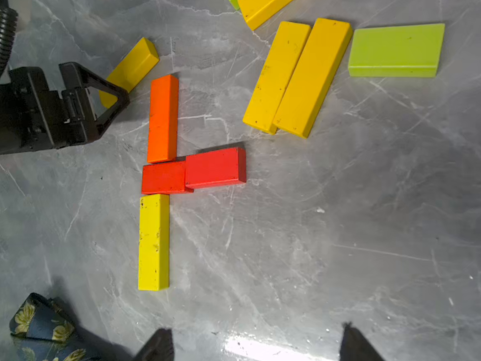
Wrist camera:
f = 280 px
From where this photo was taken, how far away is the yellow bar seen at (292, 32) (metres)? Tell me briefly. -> 0.242 metres, roughly.
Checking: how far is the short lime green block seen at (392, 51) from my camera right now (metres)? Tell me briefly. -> About 0.204 metres from the camera.
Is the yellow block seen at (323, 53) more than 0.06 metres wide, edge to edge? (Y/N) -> N
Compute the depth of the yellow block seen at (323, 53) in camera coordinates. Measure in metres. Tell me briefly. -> It's about 0.227 metres away.
